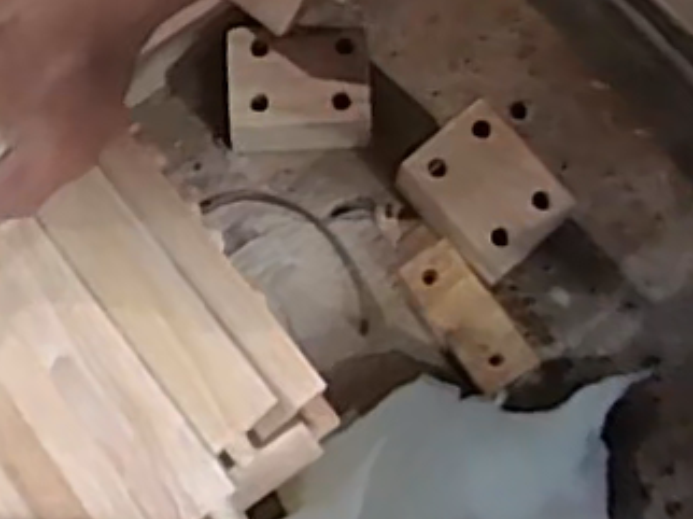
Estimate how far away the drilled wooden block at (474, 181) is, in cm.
62.4
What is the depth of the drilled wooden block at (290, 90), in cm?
64.2
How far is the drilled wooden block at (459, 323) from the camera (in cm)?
61.8
